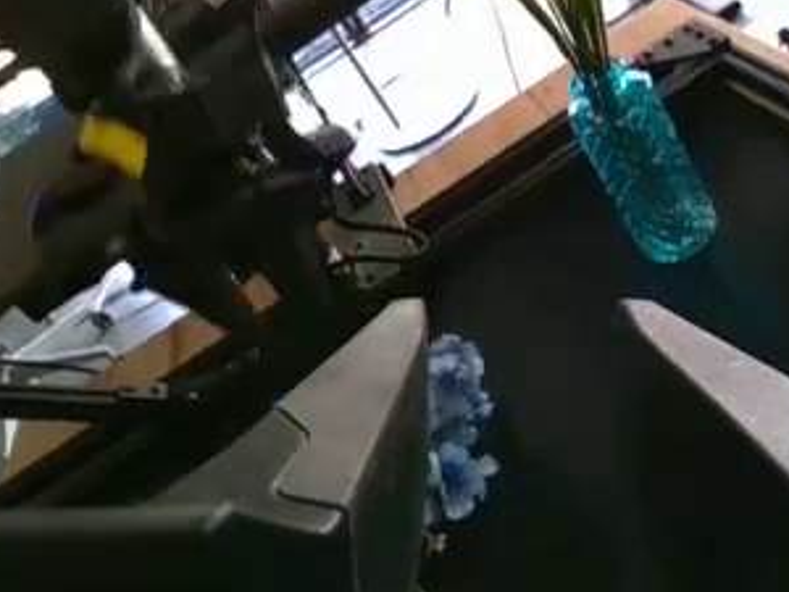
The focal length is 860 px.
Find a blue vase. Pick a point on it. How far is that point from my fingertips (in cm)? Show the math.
Where the fingertips would meet: at (541, 334), depth ≈ 10.9 cm
Blue vase: at (619, 119), depth ≈ 50.1 cm
Ahead = object depth − fingertip depth = 50.1 − 10.9 = 39.2 cm
Right of the fingertips ≈ 8.4 cm
Down from the fingertips ≈ -5.9 cm
Distance = √(ahead² + right² + down²) = √(39.2² + 8.4² + (-5.9)²) = 40.5 cm
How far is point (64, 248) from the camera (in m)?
0.980
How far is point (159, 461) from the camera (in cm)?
66.3
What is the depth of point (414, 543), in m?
0.089
